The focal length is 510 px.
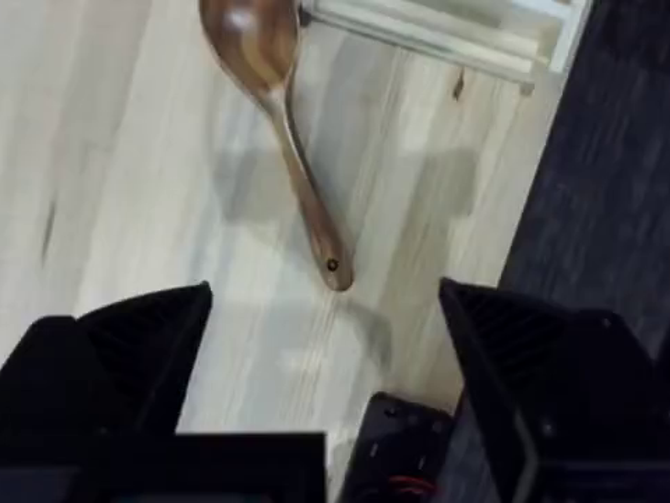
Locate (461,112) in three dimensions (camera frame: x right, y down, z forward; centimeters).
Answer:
(9.5, -10.5, 38.8)

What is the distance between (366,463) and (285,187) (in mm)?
227

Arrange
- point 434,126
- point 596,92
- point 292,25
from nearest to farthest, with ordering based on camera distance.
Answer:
point 292,25 < point 434,126 < point 596,92

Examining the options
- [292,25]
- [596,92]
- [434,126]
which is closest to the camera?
[292,25]

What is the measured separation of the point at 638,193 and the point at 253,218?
1.271 meters

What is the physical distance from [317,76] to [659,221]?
128.8cm

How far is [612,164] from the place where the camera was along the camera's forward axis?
1.324 metres

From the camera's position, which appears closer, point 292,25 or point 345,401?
point 292,25

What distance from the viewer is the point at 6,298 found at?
15.28 inches

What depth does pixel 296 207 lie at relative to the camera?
39.1 centimetres

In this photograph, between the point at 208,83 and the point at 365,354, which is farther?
the point at 365,354

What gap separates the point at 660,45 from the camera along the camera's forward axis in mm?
1293

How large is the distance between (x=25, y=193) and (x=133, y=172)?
8.3 centimetres

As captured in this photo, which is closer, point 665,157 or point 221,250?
point 221,250

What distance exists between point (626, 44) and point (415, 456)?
1294 mm

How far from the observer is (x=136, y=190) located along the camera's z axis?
38.3 centimetres

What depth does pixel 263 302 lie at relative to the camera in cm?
39.9

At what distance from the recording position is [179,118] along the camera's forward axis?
0.378 m

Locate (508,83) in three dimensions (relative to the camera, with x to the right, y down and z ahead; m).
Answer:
(0.130, -0.127, 0.387)

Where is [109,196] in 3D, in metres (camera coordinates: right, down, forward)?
(-0.172, -0.042, 0.383)

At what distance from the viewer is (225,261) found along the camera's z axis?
1.292ft

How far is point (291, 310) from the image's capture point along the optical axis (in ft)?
1.316

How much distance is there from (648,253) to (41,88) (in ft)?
4.700
